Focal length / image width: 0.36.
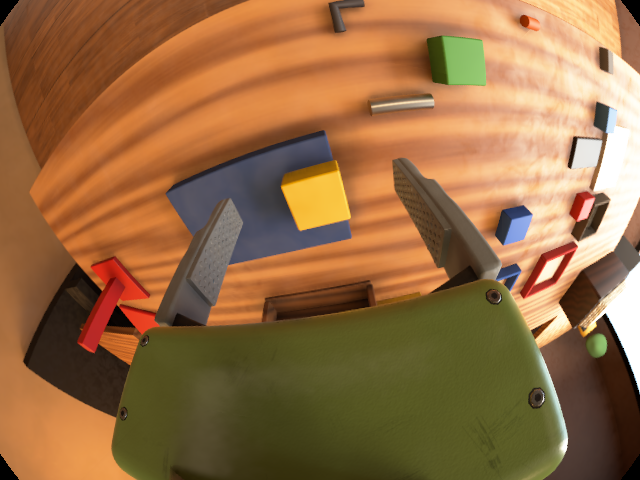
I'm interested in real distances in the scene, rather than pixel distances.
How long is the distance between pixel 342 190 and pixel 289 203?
0.046m

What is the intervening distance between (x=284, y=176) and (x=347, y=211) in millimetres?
64

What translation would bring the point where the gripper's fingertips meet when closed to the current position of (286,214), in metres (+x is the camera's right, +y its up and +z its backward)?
(-0.029, -0.004, -0.091)

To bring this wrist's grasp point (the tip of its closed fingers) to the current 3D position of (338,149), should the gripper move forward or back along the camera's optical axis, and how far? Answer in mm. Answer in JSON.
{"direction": "forward", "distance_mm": 70}

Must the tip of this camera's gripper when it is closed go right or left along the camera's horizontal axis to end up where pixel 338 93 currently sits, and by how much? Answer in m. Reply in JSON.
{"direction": "right", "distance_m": 0.022}

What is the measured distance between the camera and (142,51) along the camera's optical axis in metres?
0.543

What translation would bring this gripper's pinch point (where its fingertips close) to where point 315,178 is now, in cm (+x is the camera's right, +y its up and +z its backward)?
(0.2, 1.9, -3.9)

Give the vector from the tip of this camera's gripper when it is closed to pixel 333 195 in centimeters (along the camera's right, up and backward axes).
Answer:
(1.7, 0.7, -4.9)

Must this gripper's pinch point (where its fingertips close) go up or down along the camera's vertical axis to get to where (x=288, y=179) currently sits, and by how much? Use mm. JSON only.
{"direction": "up", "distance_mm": 21}

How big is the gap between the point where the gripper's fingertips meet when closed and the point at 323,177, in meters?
0.044

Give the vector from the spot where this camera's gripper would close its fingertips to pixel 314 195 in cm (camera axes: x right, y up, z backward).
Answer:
(0.1, 0.7, -4.9)

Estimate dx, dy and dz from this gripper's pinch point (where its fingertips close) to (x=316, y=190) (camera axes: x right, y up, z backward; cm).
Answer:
(0.2, 1.1, -4.6)

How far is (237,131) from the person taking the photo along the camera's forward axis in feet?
0.642

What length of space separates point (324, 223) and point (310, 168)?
51 mm

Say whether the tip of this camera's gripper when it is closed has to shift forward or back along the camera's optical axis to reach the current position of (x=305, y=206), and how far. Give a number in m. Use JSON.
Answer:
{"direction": "forward", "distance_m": 0.056}

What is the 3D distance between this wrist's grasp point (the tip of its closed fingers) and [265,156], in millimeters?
79

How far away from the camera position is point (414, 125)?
195mm

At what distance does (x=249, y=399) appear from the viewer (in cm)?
3.7

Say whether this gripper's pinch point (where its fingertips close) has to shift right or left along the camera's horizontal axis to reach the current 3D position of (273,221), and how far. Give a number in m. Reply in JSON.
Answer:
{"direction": "left", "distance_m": 0.044}

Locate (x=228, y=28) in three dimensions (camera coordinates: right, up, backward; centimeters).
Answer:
(-7.9, 18.2, -12.9)
